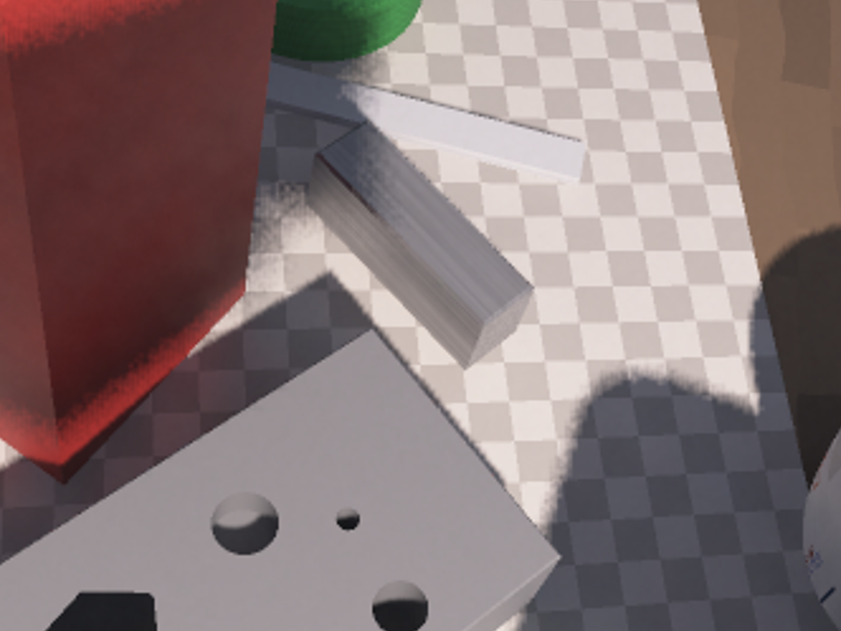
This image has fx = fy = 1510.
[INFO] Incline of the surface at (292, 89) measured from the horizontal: 2 degrees
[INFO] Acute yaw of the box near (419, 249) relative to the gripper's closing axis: 44 degrees
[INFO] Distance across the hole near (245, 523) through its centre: 1.2 cm
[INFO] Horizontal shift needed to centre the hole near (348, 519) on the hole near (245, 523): 1.8 cm
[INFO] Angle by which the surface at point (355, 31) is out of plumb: 0 degrees
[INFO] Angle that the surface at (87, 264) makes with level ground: 90 degrees
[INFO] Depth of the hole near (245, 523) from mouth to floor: 0.9 cm
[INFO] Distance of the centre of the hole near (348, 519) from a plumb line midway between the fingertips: 6.4 cm
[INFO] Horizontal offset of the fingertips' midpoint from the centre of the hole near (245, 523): 6.6 cm
